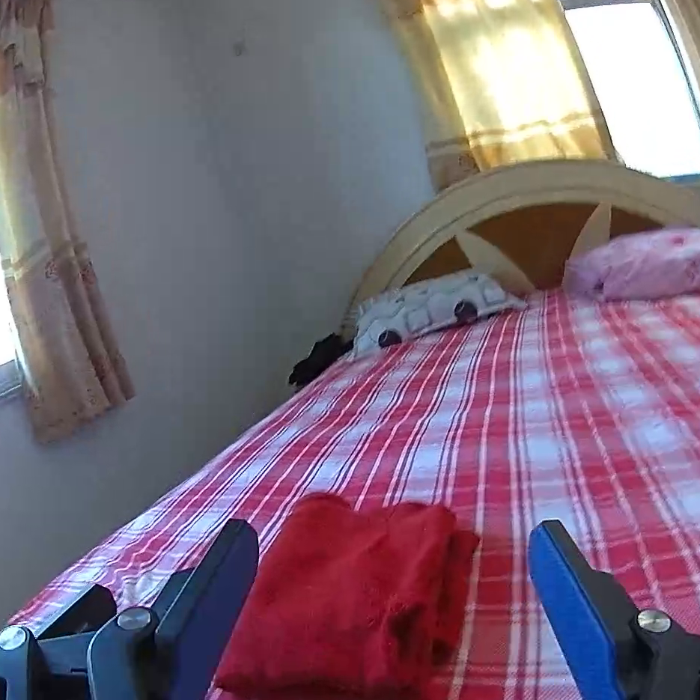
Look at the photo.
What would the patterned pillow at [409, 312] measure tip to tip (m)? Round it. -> 0.5 m.
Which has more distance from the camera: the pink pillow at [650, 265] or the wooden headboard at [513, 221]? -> The wooden headboard.
